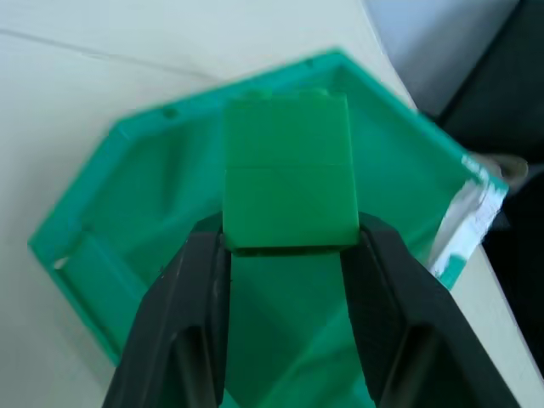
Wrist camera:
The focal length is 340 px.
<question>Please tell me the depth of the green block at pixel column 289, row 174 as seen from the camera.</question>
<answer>Approx. 8.1 centimetres.</answer>
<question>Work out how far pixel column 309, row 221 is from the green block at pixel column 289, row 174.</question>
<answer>Approx. 1.2 centimetres.</answer>
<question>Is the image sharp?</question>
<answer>No, the picture is rather soft and blurry, especially in the background.</answer>
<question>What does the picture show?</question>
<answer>A black two-fingered gripper holds a green block above a teal bin on a pale surface.</answer>
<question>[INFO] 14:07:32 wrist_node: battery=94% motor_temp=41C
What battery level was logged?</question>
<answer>94%</answer>
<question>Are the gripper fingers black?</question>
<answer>Yes, they're black.</answer>
